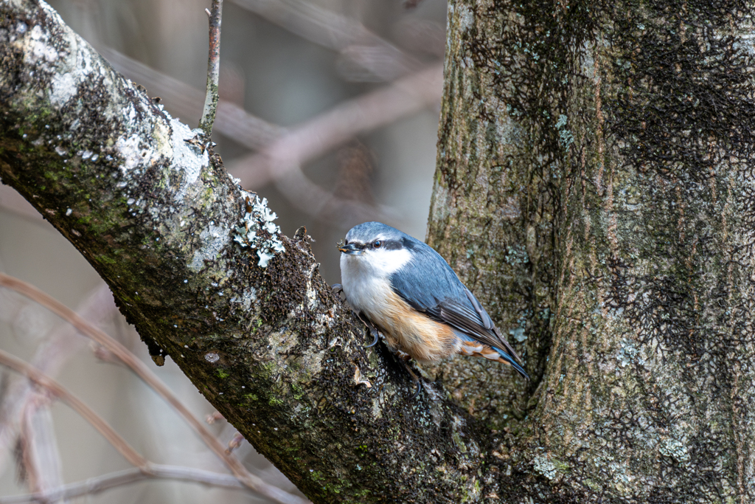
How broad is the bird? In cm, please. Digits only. 5.6
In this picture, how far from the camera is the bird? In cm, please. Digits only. 43.7
